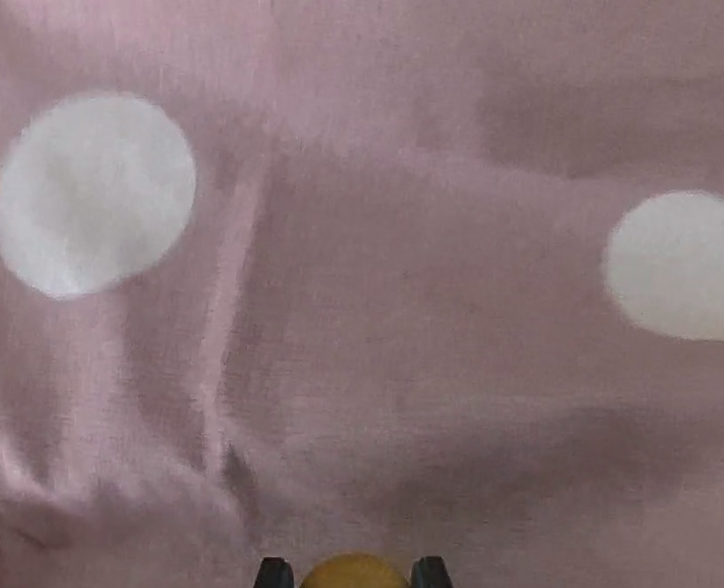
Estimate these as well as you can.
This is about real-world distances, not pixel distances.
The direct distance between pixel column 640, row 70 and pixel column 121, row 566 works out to 0.210 metres.
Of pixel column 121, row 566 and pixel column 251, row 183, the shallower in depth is pixel column 121, row 566.
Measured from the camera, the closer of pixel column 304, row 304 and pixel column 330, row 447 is pixel column 330, row 447.
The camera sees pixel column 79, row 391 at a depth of 0.133 metres.
